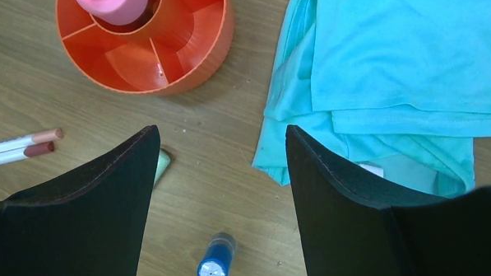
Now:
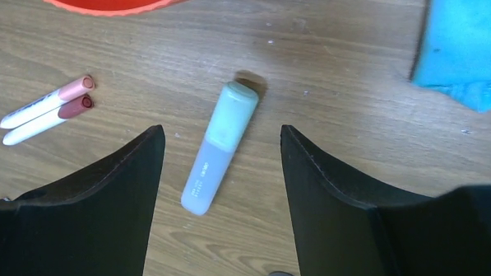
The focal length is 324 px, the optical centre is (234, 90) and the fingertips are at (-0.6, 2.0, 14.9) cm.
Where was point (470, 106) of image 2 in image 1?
[277, 182]
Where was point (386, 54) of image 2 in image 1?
[242, 148]
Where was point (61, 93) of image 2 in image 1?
[34, 136]
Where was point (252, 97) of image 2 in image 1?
[167, 159]
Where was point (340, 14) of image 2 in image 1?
[222, 123]
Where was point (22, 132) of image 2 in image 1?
out of view
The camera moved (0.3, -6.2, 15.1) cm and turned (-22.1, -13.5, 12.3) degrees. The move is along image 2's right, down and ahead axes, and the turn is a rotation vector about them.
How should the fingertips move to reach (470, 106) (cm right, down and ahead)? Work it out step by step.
In image 1: (277, 182)
Lens distortion: small
With the camera's turn undone = (277, 182) rotated by (22.1, 13.5, -12.3) degrees = (363, 36)
Shift in x = 363 - 470 = -107 px
Pixels from centre = 363 - 234 = 129 px
Depth = (focal length * move right - pixels from centre * move ahead) / shift = (324 * 0.3 - 129 * 15.1) / (-107) = (97.2 - 1947.9) / (-107) = -1850.7 / (-107) = 17.3 cm
Right of the camera ~ 12.8 cm
Down from the camera ~ 0.9 cm
Offset = (right, down, depth) - fingertips = (12.8, 0.9, 17.3) - (-0.6, 2.0, 14.9) = (13.4, -1.1, 2.4) cm
If I closed now, would that point be between the fingertips? no
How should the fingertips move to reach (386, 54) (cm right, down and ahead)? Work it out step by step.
In image 1: (242, 148)
Lens distortion: small
With the camera's turn undone = (242, 148) rotated by (22.1, 13.5, -12.3) degrees = (320, 10)
Shift in x = 320 - 386 = -66 px
Pixels from centre = 320 - 234 = 86 px
Depth = (focal length * move right - pixels from centre * move ahead) / shift = (324 * 0.3 - 86 * 15.1) / (-66) = (97.2 - 1298.6) / (-66) = -1201.4 / (-66) = 18.2 cm
Right of the camera = (x - centre x) * depth / focal length = (386 - 234) * 18.2 / 324 = 8.5 cm
Down from the camera = (y - centre y) * depth / focal length = (54 - 90) * 18.2 / 324 = -2.0 cm
Offset = (right, down, depth) - fingertips = (8.5, -2.0, 18.2) - (-0.6, 2.0, 14.9) = (9.1, -4.0, 3.3) cm
If I closed now, would that point be between the fingertips? no
